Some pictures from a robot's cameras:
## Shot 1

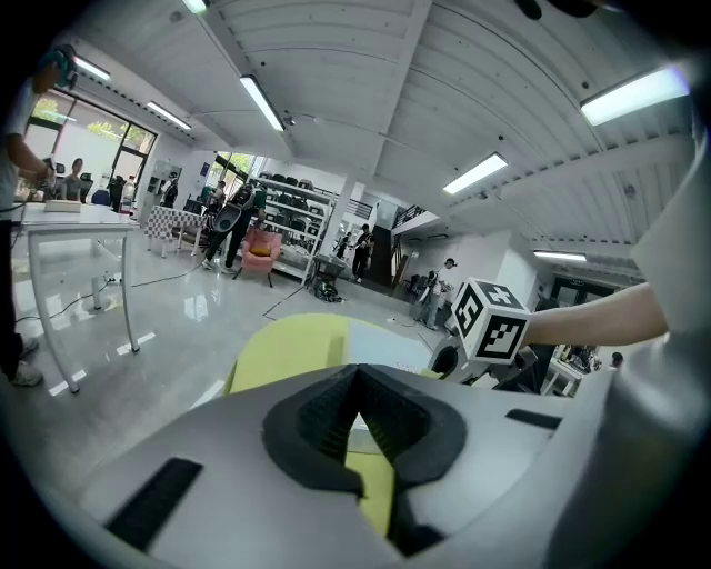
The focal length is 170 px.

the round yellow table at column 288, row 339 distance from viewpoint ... 36cm
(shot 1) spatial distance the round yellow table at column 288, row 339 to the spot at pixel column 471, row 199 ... 382cm
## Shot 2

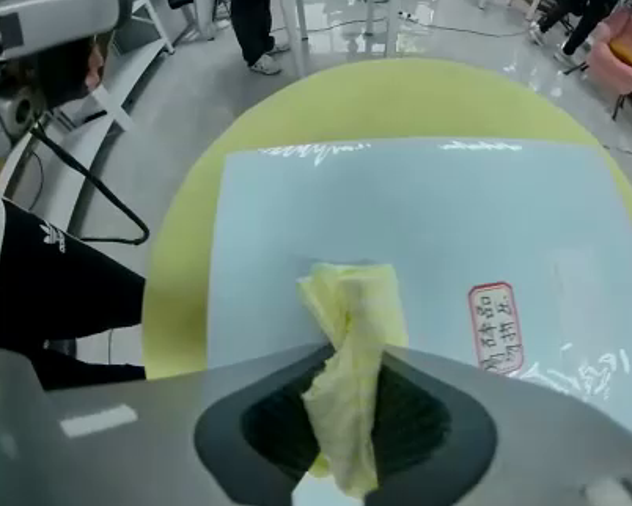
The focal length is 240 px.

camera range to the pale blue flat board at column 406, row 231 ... 13cm
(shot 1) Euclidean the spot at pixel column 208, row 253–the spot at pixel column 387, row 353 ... 309cm
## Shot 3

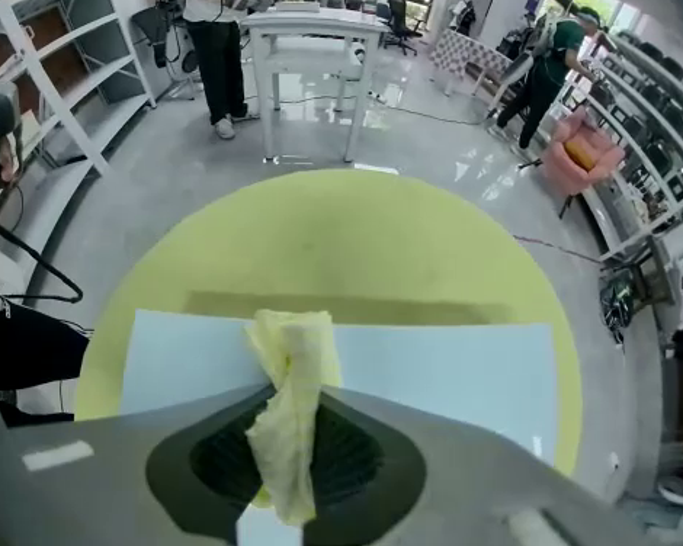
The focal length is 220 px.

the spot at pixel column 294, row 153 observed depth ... 131cm
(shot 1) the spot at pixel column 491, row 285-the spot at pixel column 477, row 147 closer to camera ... the spot at pixel column 491, row 285
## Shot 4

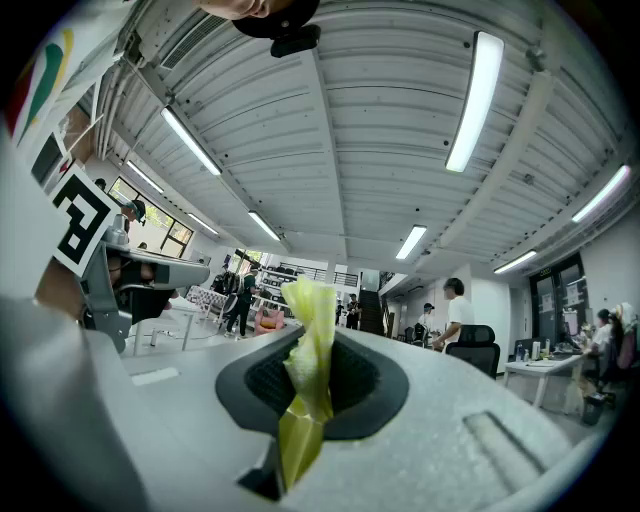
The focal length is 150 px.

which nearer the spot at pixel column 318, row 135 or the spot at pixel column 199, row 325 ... the spot at pixel column 318, row 135
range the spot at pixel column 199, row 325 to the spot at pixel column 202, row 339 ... 81cm
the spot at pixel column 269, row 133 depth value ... 154cm
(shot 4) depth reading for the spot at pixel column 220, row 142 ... 171cm
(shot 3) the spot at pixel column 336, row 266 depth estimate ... 21cm
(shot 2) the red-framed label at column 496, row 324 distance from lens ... 10cm
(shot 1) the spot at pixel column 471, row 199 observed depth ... 270cm
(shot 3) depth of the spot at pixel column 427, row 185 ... 27cm
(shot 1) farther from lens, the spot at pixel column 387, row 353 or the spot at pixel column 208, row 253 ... the spot at pixel column 208, row 253
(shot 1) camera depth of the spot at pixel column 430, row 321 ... 352cm
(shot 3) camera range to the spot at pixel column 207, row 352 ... 11cm
